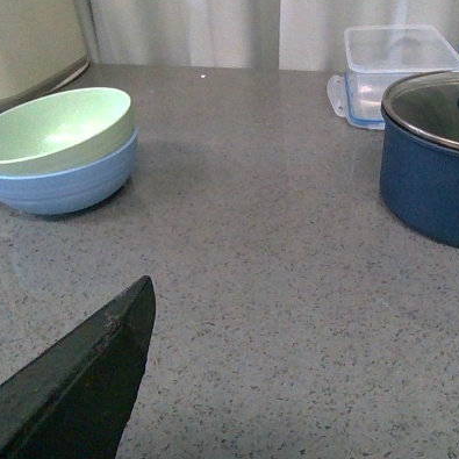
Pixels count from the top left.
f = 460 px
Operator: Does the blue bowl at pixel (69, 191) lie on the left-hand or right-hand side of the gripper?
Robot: left
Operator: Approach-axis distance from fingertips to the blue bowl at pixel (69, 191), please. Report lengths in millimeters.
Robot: 225 millimeters
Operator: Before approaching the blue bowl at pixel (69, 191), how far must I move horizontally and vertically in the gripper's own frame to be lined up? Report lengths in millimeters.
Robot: 183 millimeters to the left, 109 millimeters down
